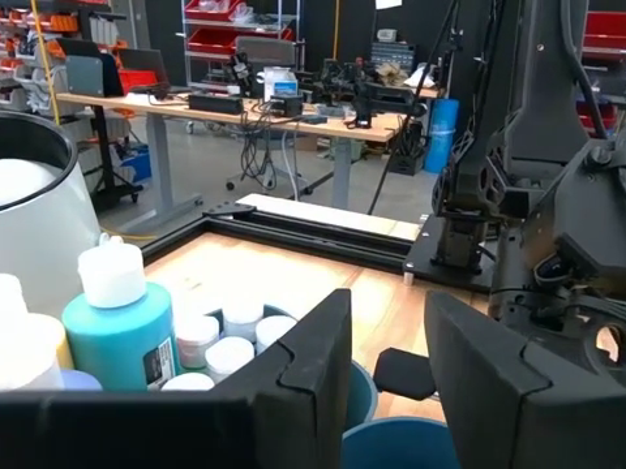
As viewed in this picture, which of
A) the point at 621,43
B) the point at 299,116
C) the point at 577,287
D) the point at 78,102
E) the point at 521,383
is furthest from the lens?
the point at 621,43

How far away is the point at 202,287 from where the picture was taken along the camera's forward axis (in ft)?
1.659

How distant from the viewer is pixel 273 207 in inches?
28.74

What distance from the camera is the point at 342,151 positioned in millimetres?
2339

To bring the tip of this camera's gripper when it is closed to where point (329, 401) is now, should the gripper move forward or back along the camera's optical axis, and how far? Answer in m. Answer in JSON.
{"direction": "back", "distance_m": 0.036}

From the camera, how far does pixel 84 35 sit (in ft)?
8.237

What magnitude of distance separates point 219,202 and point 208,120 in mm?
1106

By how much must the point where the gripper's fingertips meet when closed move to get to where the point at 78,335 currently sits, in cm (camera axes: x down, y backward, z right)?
(2.7, -9.6, -12.8)

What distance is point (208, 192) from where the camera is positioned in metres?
3.290

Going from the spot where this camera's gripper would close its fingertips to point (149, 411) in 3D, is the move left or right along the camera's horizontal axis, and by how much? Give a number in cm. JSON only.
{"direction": "left", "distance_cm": 3.4}

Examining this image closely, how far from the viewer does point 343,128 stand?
6.166 ft

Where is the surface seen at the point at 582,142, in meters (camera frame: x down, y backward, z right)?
(-0.063, -0.272, 0.184)

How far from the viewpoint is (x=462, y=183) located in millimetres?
453

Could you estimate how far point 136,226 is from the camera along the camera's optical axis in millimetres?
2724

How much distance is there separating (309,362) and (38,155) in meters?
0.335

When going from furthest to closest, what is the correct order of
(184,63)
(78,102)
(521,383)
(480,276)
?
(184,63) > (78,102) > (480,276) > (521,383)

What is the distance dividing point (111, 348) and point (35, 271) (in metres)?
0.131

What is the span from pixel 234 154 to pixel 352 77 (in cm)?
256.8

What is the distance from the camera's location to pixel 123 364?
0.707 ft

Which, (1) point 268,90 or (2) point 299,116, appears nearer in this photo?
(2) point 299,116

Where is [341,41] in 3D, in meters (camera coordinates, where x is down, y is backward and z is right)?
(-2.042, -4.441, 0.302)

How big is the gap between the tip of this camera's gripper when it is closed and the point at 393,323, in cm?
35.0

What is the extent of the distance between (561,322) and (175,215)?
2.862m

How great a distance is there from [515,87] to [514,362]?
0.294 m

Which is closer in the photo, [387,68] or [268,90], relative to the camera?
[268,90]

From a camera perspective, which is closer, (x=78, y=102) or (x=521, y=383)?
(x=521, y=383)

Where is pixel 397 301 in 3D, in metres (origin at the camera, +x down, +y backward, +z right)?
(0.078, -0.484, 0.098)
